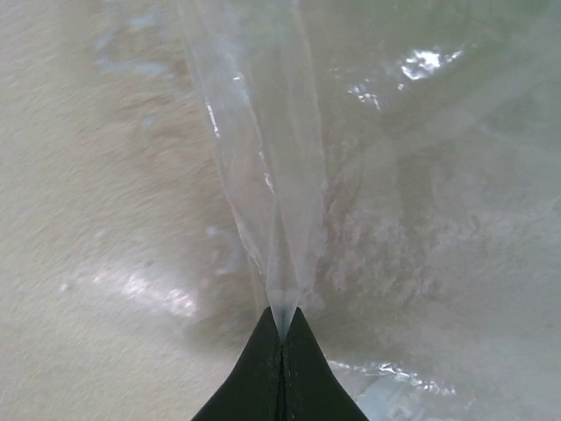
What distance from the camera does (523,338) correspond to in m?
0.098

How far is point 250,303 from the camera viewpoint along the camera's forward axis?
0.326 ft

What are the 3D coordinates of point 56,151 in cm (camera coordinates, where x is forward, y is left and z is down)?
(9.3, 6.0, -1.6)

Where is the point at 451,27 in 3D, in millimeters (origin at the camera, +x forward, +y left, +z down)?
(82, -42, -43)

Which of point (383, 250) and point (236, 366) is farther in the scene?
point (383, 250)

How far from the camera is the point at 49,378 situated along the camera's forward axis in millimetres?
107

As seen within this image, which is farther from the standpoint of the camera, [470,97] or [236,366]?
[470,97]

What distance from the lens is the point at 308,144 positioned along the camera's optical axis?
0.292ft

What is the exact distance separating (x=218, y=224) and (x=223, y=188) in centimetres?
1.0

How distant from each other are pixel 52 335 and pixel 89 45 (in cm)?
8.5

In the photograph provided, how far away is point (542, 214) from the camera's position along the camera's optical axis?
0.090 m

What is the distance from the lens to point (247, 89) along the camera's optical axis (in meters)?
0.088

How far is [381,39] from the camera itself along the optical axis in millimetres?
83

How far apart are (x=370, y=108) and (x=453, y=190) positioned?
31 mm

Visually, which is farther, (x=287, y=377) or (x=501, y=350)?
(x=501, y=350)

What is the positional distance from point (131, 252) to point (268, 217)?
41mm

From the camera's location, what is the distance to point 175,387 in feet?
0.347

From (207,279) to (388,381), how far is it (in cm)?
6.1

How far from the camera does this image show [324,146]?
89 millimetres

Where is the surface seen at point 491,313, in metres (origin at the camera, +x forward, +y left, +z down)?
(0.096, -0.060, 0.030)
